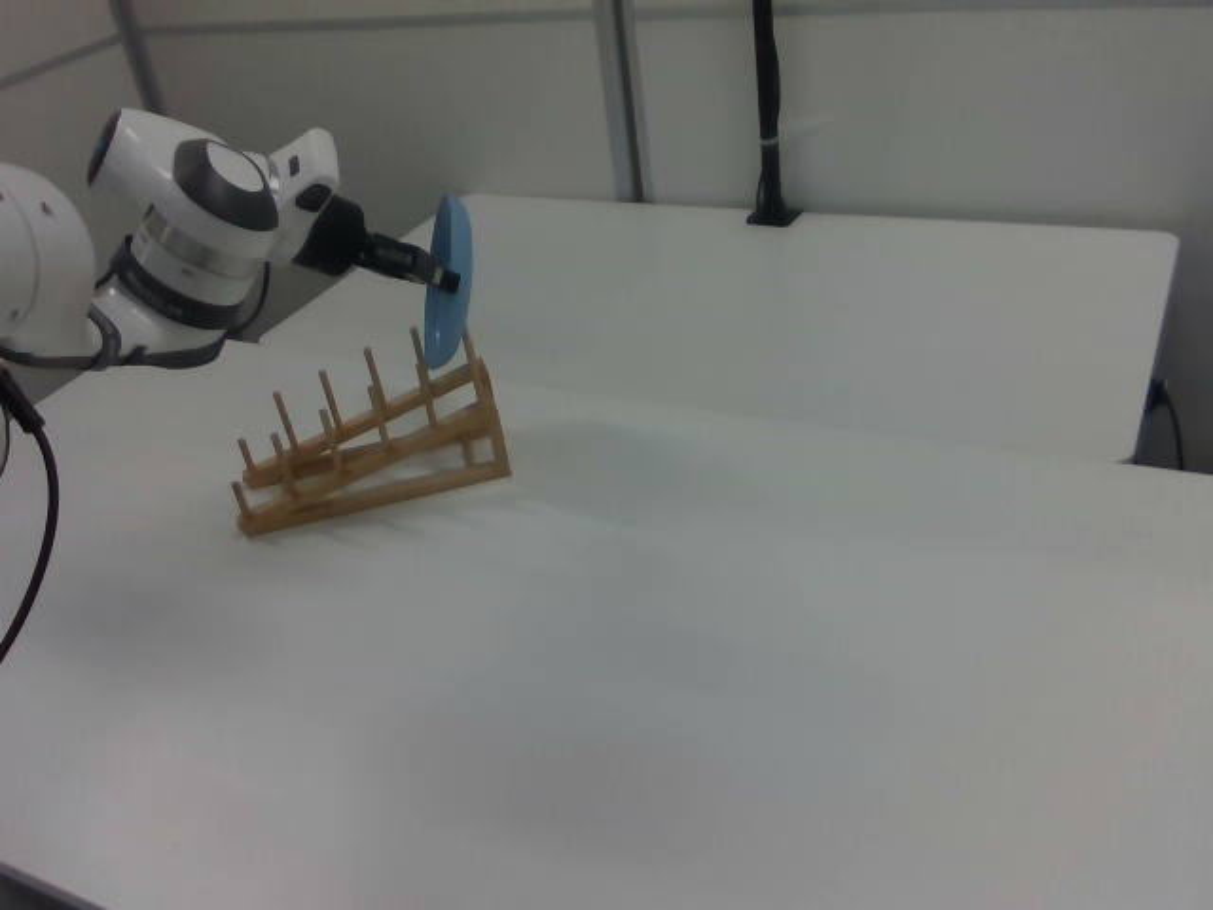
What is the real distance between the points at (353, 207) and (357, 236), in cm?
3.0
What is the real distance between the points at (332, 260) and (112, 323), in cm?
24.5
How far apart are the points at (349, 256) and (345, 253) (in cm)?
0.6
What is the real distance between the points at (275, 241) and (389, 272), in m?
0.127
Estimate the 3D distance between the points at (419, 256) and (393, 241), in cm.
3.9
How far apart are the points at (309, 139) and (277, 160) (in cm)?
3.8
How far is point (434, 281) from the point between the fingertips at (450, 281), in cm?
2.7
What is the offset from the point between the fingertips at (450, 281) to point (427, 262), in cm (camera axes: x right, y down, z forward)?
-1.4, -1.0, -5.9
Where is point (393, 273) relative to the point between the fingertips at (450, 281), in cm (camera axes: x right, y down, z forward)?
-4.7, 0.2, -6.4
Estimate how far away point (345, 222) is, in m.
1.073
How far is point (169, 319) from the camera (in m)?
0.935
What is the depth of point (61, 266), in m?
0.716
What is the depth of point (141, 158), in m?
0.929
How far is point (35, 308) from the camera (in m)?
0.710
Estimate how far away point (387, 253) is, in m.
1.096
